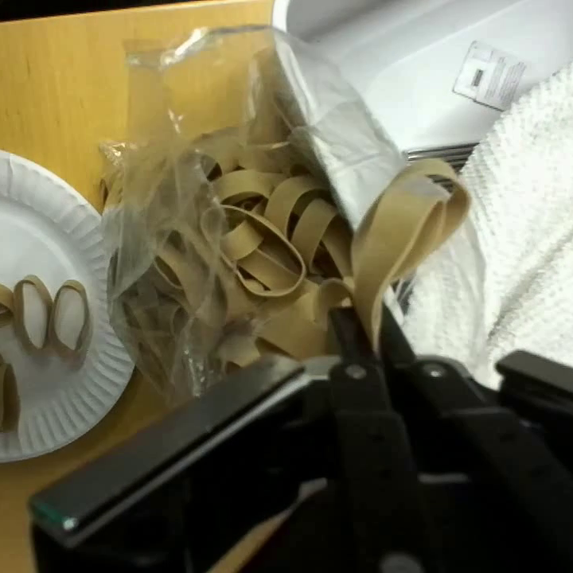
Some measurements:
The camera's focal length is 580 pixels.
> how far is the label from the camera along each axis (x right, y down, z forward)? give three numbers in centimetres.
14.5, -13.6, 37.1
